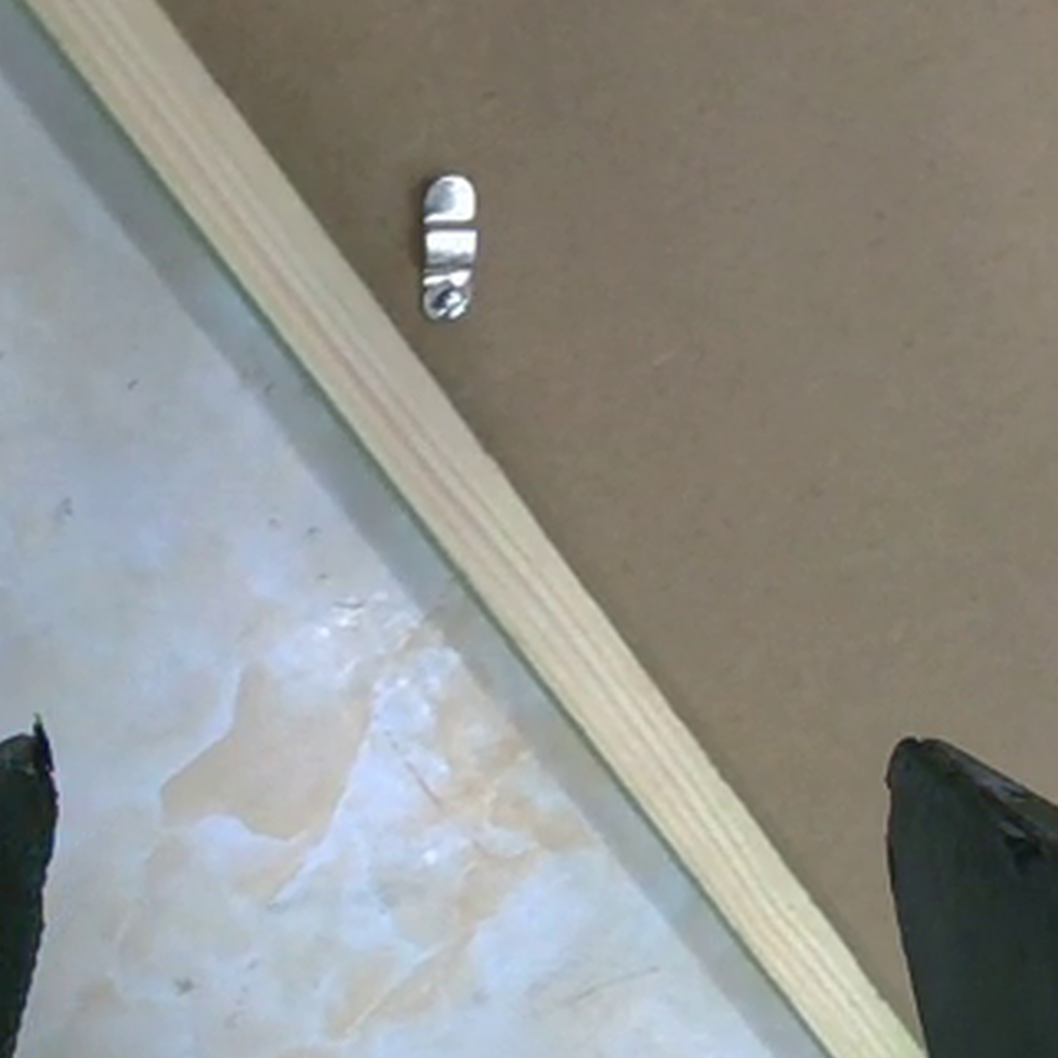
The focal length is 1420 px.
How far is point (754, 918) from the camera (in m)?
0.28
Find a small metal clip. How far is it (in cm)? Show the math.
Pixel: (445, 198)
Opposite edges: (450, 175), (450, 317)
Apparent size = 317 − 175 = 142 px
Actual size ≈ 2.2 cm
Depth = focal length × actual size ÷ apparent size = 1420 × 2.2 ÷ 142 = 22.0 cm
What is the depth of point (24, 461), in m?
0.23
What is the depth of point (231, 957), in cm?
26.0
